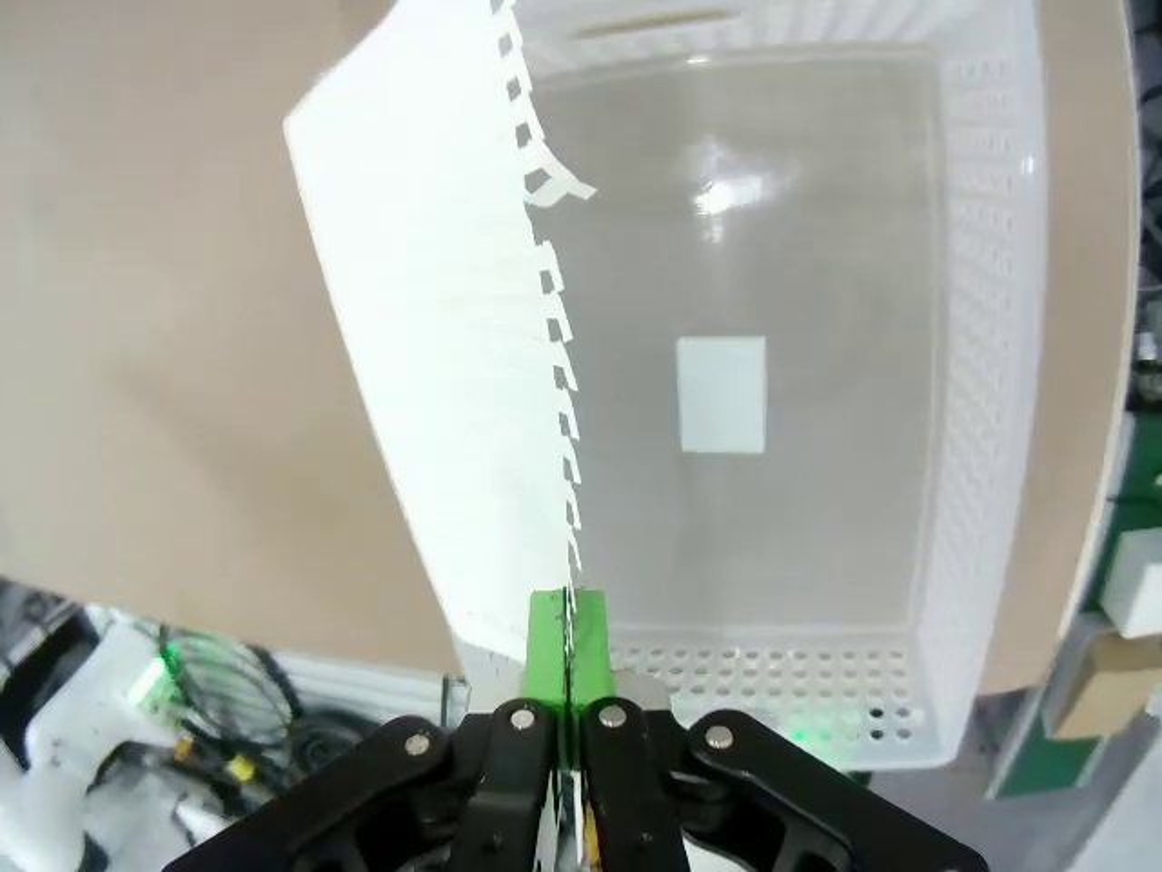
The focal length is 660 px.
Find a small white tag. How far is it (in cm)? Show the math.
Location: (721, 395)
Endpoints: (678, 396), (767, 396)
Apparent span = 767 - 678 = 89 px
Real span ≈ 3.6 cm
Depth = focal length × real span / apparent span = 660 × 3.6 / 89 = 26.7 cm
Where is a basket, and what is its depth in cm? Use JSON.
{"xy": [990, 364], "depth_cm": 18.5}
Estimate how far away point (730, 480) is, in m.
0.280
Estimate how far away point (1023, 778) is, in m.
1.080
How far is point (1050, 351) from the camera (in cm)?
22.1
